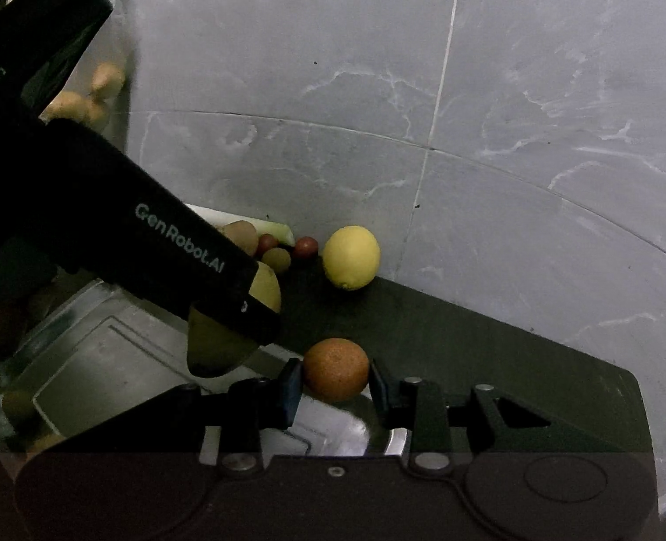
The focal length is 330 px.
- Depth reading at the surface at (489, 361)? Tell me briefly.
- Depth: 26.2 cm.
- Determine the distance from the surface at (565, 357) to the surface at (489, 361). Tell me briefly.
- I'd say 10.1 cm.
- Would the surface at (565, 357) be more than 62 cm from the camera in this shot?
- No
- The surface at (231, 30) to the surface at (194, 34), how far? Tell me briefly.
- About 5.8 cm.
